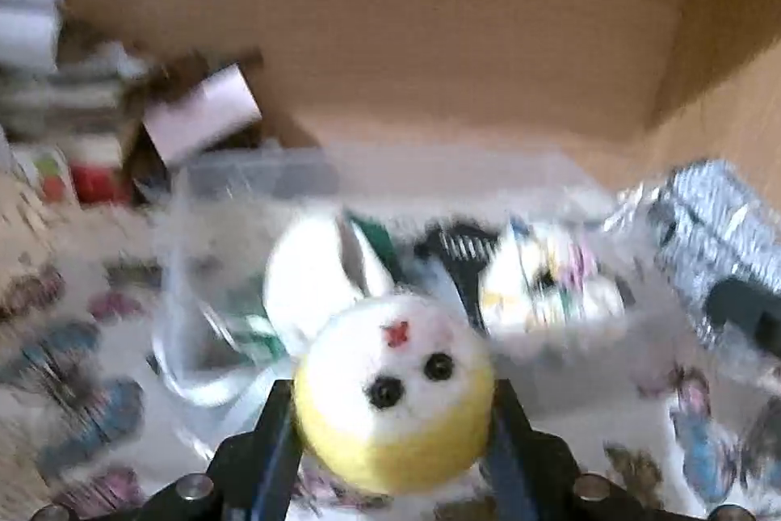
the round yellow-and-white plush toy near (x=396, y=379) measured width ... 2 inches
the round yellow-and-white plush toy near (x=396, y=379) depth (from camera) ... 4 inches
